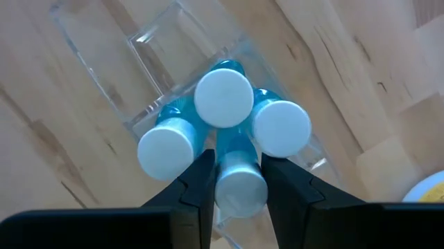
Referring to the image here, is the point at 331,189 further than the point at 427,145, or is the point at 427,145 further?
the point at 427,145

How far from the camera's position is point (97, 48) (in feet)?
0.557

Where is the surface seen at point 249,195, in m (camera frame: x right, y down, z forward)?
(0.012, 0.029, 0.090)

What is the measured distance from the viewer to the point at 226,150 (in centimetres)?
11.3

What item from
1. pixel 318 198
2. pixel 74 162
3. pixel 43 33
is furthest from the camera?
pixel 74 162

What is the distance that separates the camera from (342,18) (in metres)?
0.169

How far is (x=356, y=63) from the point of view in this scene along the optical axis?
177 mm

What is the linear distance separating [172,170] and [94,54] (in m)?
0.133

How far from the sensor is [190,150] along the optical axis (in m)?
0.087

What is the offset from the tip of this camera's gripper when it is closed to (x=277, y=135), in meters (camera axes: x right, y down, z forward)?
(0.011, -0.014, -0.024)

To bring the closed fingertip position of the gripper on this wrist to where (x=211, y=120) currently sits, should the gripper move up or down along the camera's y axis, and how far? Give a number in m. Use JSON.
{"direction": "up", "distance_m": 0.019}

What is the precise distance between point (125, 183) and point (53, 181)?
0.062 meters

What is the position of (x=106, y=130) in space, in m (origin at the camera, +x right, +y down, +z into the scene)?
(-0.094, 0.007, 0.183)

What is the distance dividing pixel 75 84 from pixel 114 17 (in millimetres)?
60

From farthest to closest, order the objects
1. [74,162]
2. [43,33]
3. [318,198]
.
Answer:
1. [74,162]
2. [43,33]
3. [318,198]

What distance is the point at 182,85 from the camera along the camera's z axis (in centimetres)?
17.7

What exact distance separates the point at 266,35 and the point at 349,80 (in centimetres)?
7.7

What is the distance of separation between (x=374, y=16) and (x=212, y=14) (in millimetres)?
124

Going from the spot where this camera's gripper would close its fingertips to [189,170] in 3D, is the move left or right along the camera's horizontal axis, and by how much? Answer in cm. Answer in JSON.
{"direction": "left", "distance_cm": 2.2}

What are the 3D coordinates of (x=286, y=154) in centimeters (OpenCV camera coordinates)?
(2.5, 1.2, 8.7)

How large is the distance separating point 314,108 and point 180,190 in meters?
0.150

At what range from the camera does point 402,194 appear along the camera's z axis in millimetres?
202

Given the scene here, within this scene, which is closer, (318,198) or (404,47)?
(318,198)

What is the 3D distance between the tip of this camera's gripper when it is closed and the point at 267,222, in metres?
0.125

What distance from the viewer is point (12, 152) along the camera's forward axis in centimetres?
18.5

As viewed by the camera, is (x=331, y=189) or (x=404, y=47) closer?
(x=331, y=189)

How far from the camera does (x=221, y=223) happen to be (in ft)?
0.669
